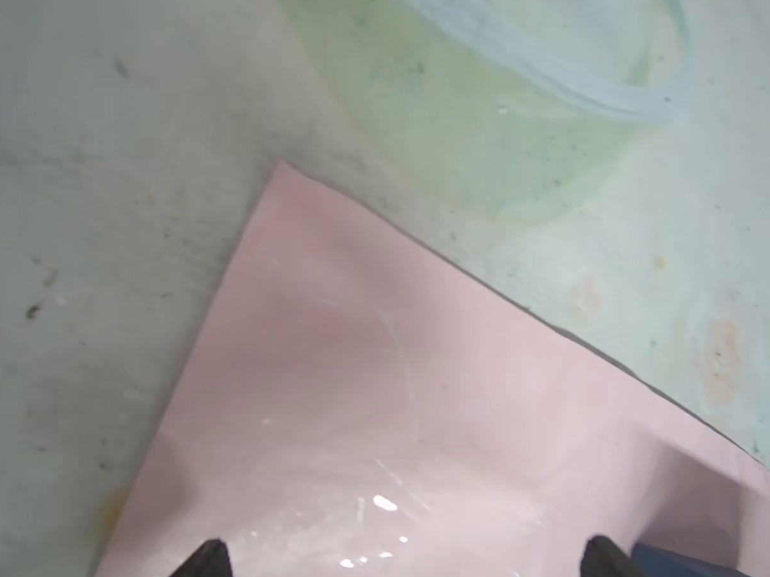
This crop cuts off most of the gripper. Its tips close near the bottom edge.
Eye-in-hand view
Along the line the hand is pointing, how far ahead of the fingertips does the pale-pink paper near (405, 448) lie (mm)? 49 millimetres
